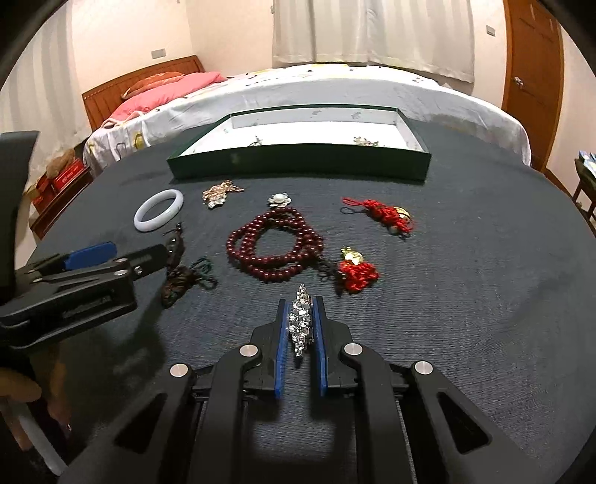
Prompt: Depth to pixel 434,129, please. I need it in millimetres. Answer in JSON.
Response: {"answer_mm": 379}

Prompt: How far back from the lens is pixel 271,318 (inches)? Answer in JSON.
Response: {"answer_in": 5.2}

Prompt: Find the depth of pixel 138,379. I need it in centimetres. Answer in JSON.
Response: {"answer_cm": 10.4}

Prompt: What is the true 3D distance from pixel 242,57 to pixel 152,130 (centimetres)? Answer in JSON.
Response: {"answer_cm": 154.5}

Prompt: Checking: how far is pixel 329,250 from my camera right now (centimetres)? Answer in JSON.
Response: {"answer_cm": 16.6}

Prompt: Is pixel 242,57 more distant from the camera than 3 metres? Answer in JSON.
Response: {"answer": false}

